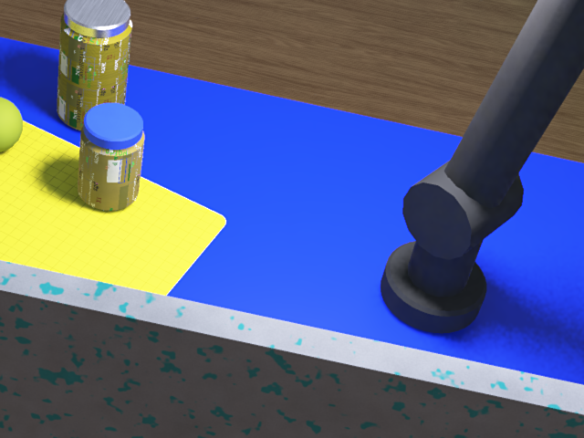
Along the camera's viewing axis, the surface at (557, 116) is 10.1 ft out.
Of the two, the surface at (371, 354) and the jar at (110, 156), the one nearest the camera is the surface at (371, 354).
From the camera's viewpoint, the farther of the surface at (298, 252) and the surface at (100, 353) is the surface at (298, 252).
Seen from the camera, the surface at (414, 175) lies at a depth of 4.9 ft.
